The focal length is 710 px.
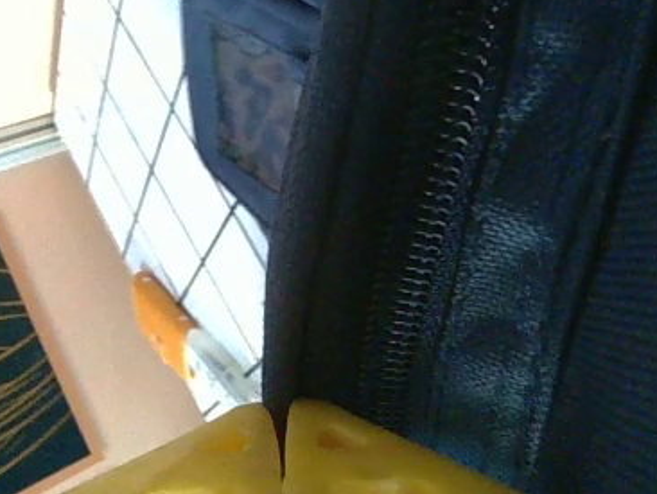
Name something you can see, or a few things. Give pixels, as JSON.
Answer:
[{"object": "dark fabric", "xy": [589, 106]}]

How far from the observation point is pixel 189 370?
0.70 m

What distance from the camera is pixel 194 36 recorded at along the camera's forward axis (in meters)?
0.36

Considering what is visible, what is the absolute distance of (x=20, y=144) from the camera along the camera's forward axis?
88.0cm

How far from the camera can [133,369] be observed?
2.738ft

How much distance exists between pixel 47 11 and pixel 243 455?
0.75m

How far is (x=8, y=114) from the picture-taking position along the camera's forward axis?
0.84 metres

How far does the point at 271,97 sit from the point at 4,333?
62.1 centimetres

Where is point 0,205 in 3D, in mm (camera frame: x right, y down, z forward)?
(-414, -51, 861)

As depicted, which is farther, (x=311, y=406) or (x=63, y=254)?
(x=63, y=254)

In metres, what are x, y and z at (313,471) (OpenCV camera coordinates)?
(-0.002, 0.023, 0.074)

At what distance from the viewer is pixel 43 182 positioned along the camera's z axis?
35.06 inches

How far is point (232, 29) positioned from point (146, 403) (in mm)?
599

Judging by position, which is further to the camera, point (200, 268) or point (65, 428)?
point (65, 428)

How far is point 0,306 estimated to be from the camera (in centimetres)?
81.4

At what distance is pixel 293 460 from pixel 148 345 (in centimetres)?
80.7

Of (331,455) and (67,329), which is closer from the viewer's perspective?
(331,455)

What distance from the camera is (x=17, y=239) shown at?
85.0cm
